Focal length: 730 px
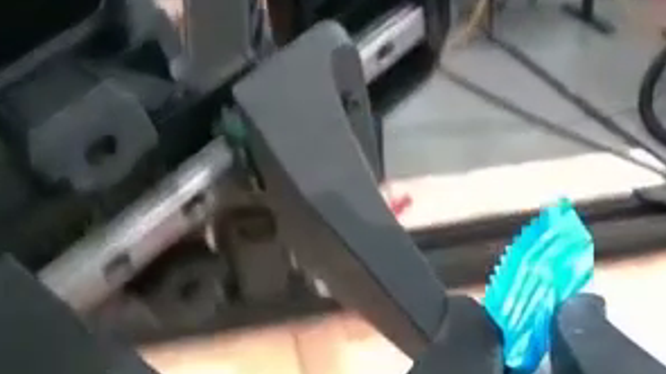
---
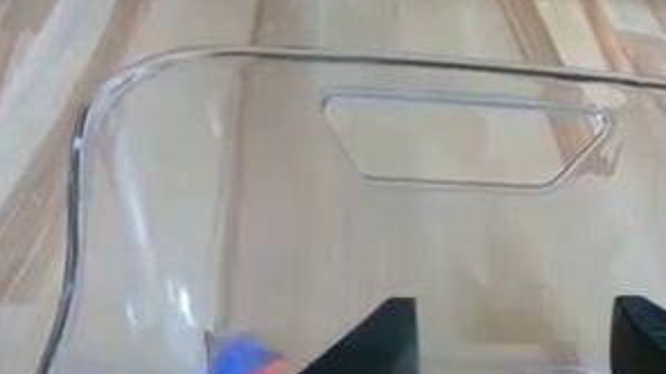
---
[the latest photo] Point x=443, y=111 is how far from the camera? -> about 34.8cm
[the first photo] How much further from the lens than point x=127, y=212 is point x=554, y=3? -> about 434.5cm
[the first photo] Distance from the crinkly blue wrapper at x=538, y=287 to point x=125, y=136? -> about 9.0cm
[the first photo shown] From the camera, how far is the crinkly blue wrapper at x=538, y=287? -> about 9.6cm
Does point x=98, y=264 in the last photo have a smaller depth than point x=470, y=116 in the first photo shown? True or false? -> true
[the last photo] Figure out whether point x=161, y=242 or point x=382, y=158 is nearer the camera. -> point x=161, y=242
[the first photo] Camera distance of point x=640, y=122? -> about 283.2cm
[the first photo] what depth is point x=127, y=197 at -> about 16.0cm
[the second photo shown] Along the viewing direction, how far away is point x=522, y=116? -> about 34.9cm
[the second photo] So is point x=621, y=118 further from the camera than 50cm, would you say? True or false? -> false
